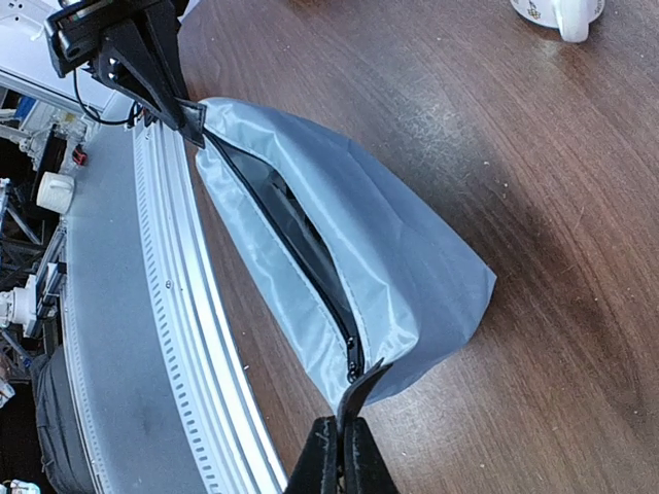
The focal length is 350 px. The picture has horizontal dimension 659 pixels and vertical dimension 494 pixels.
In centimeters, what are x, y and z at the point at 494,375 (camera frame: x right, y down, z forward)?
(10.5, 8.6, 20.2)

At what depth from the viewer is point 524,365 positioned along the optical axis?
19.3cm

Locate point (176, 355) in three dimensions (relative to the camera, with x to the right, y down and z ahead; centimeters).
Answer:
(-18.5, 13.0, 36.8)

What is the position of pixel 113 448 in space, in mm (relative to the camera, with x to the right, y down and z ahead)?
(-370, 341, 435)

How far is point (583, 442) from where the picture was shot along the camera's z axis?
0.160m

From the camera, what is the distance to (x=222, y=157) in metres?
0.189

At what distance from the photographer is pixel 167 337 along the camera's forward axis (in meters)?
0.383

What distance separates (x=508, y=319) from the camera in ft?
0.672

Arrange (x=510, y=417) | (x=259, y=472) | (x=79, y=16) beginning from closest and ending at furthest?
1. (x=79, y=16)
2. (x=510, y=417)
3. (x=259, y=472)

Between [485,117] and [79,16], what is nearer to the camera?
[79,16]

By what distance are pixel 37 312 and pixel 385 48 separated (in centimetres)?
106.4

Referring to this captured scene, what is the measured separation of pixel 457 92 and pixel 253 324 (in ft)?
0.889

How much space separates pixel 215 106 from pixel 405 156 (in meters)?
0.148

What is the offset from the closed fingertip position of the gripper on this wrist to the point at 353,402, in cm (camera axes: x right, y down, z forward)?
(0.4, -0.8, 0.4)

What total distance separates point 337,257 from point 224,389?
0.858 feet

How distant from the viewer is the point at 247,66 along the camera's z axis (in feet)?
1.317

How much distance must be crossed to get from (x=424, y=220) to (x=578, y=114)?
160 millimetres

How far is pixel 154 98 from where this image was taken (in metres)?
0.183

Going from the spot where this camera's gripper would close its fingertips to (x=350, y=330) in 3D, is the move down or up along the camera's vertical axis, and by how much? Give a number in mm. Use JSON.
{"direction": "up", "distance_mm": 22}

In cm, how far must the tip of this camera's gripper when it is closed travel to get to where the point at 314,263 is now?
7.5

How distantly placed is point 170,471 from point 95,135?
783 millimetres

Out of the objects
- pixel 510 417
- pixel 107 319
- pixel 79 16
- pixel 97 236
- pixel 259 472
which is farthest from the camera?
pixel 97 236

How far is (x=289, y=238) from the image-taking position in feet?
0.524

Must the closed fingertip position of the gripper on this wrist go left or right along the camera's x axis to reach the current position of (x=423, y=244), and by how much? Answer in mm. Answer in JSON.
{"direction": "right", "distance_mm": 37}

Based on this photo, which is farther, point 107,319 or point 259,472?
point 107,319

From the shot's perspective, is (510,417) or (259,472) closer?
(510,417)

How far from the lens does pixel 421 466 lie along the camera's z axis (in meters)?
0.213
